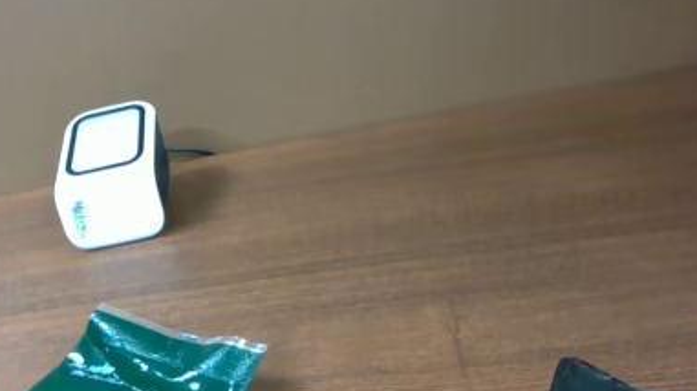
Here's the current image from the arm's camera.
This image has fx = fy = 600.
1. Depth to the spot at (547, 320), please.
35.6 centimetres
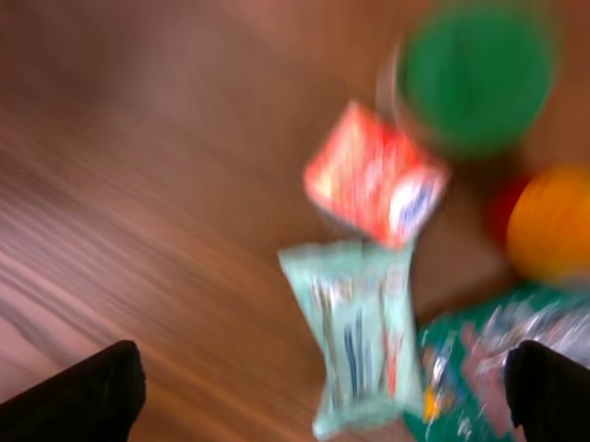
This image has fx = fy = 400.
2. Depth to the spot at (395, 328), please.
23.9 centimetres
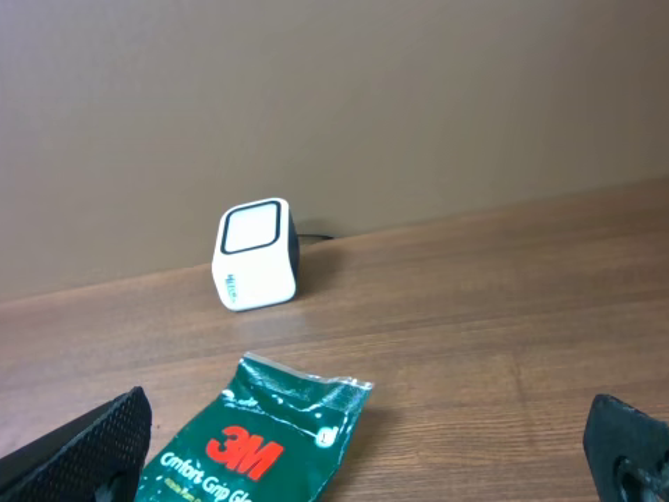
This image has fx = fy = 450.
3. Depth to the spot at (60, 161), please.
63.9 centimetres
